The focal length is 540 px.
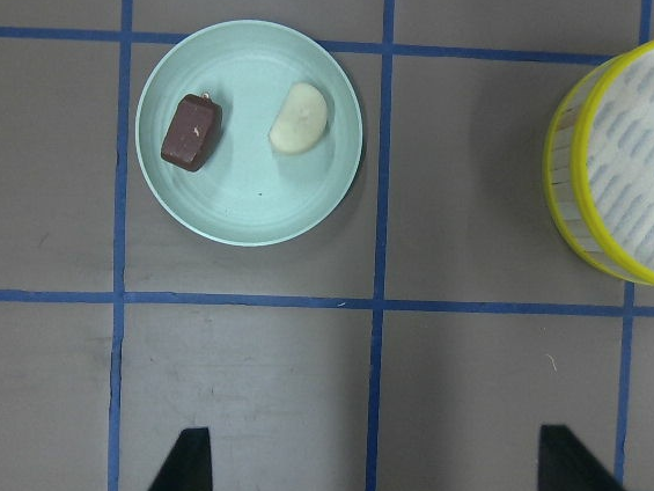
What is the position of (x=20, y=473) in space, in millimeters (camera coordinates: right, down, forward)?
(-286, 212, 500)

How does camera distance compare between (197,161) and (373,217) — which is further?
(373,217)

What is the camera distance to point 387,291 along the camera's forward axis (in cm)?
50.6

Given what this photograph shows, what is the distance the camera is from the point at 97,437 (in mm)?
502

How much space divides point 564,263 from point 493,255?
0.069 meters

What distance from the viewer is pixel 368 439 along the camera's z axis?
509 millimetres

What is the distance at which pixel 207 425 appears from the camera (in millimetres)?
504

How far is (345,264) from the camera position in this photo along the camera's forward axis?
50.5cm

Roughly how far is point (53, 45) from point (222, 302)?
28.3 centimetres

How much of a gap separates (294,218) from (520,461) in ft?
1.043

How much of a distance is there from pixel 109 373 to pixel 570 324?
0.438 meters

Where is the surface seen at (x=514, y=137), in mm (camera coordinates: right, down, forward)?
(178, -103, 505)

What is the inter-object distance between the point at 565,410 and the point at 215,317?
34.6 cm

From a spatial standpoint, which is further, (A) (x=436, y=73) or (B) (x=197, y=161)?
(A) (x=436, y=73)

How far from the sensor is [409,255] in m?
0.506

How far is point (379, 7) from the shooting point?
1.638 feet

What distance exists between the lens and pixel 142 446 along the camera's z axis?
1.650 ft

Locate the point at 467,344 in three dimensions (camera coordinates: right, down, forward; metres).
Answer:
(0.133, 0.094, 0.509)

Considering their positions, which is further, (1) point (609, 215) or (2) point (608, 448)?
(2) point (608, 448)

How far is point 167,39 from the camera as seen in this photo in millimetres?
495

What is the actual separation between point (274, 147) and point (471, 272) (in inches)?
8.57
